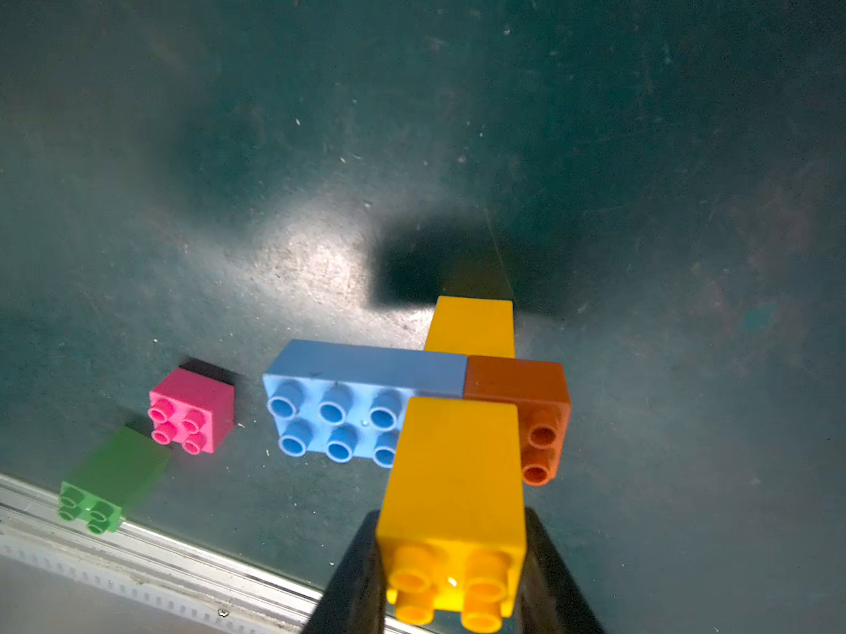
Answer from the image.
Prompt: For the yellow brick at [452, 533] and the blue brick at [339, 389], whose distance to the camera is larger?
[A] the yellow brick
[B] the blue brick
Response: B

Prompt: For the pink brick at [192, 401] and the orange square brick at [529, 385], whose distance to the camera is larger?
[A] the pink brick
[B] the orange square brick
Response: A

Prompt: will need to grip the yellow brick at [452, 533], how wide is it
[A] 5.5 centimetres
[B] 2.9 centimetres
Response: B

